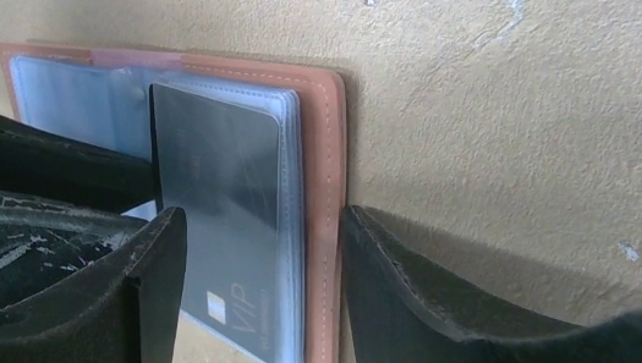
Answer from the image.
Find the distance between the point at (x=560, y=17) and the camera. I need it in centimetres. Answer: 11.0 cm.
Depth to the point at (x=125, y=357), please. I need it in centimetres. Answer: 8.3 cm.
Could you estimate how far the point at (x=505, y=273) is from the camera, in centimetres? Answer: 13.6 cm.
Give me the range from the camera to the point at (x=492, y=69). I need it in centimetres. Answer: 12.0 cm.
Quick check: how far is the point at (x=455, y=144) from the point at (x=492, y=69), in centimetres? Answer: 2.0 cm.
